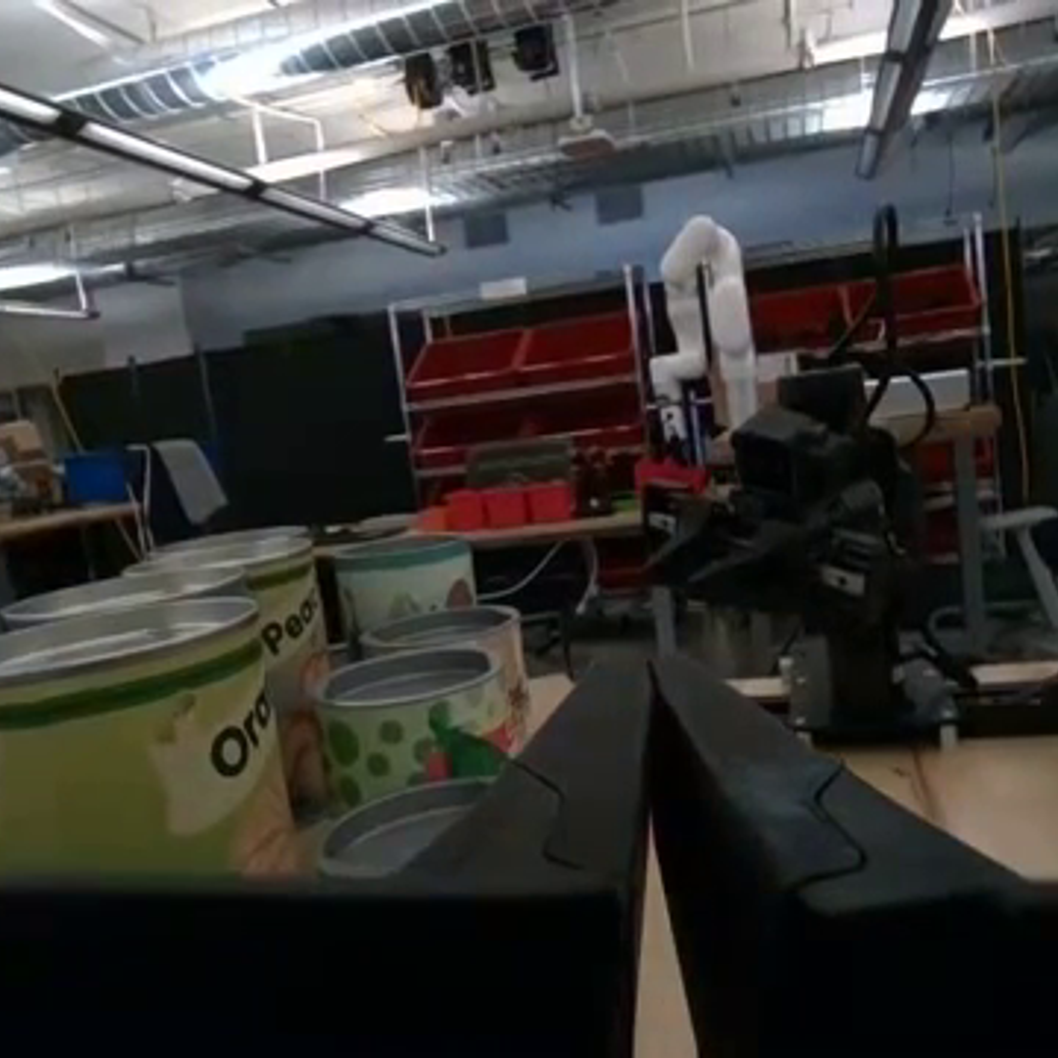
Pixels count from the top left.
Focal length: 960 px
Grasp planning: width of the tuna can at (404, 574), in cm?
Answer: Around 3.3 centimetres across.
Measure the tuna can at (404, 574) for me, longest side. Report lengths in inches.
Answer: Somewhere around 2.3 inches.
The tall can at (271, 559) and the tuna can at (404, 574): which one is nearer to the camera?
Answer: The tall can is nearer the lens.
